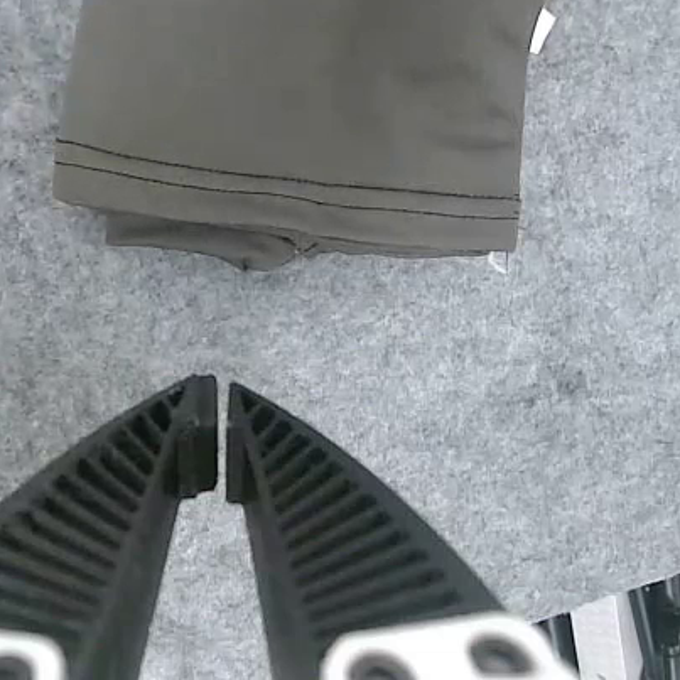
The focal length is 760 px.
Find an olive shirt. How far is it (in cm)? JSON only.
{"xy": [306, 37], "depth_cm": 25.3}
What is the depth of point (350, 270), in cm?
29.0
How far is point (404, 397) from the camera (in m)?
0.302
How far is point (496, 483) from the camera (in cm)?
31.6
